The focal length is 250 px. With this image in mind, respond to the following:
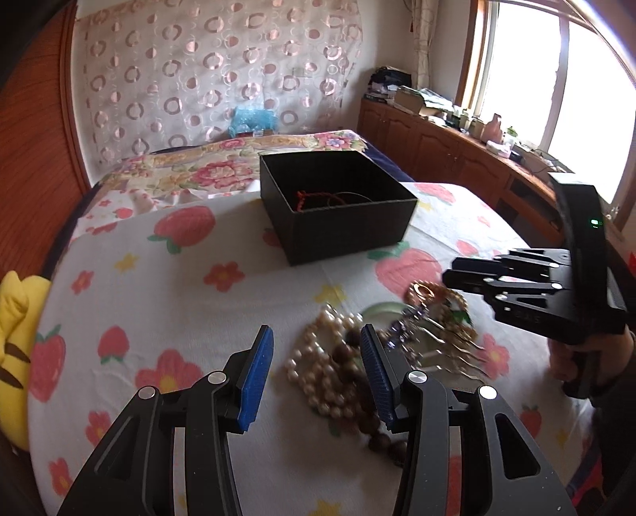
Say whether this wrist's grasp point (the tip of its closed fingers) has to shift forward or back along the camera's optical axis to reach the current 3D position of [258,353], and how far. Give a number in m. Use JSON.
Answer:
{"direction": "back", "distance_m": 0.040}

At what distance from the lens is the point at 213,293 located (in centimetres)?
18.8

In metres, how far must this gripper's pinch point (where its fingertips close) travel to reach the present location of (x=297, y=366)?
0.037

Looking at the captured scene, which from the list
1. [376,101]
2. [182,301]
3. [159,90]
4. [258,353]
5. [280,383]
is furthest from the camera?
[376,101]

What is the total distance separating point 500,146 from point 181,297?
1601mm

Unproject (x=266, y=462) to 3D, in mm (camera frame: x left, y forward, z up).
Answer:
(30, 108, -113)

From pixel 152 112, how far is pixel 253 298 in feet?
6.680

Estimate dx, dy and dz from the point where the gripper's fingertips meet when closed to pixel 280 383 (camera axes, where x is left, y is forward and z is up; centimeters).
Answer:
(2.4, 1.5, -3.9)

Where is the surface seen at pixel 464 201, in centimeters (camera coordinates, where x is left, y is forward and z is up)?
(-25.9, 36.4, 12.2)

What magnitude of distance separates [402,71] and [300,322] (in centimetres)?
234.5

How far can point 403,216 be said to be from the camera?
223 millimetres

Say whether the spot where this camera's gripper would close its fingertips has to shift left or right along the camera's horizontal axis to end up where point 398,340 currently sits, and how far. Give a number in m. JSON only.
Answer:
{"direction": "right", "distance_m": 0.057}

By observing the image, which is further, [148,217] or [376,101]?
[376,101]

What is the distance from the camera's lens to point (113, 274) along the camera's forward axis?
18.6 centimetres

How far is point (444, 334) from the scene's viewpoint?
0.173 metres

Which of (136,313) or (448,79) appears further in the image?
(448,79)

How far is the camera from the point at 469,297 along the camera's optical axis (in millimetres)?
212

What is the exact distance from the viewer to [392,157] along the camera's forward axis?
175.1 centimetres

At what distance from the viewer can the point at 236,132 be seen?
5.312ft

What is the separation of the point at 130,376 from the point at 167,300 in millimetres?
73

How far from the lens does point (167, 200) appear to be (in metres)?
0.752

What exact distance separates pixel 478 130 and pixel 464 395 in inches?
73.05

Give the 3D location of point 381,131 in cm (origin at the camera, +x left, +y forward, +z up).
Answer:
(-53.2, 177.7, 116.3)

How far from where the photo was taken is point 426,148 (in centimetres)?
140.8

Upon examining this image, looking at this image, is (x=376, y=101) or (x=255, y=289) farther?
(x=376, y=101)

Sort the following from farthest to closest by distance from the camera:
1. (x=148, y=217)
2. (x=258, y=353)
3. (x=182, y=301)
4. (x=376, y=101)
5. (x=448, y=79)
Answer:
(x=376, y=101) → (x=448, y=79) → (x=148, y=217) → (x=182, y=301) → (x=258, y=353)

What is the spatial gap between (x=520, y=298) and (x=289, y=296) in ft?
0.590
